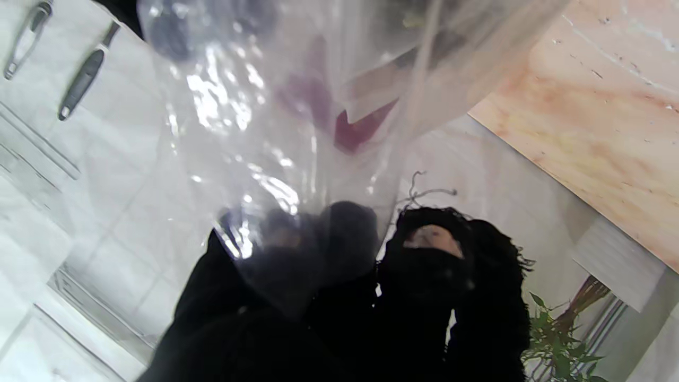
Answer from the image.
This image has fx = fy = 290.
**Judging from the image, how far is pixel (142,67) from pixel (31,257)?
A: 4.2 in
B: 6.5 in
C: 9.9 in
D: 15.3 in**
D: 15.3 in

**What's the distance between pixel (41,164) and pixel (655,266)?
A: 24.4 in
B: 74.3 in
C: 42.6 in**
C: 42.6 in

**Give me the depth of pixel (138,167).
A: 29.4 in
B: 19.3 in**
B: 19.3 in

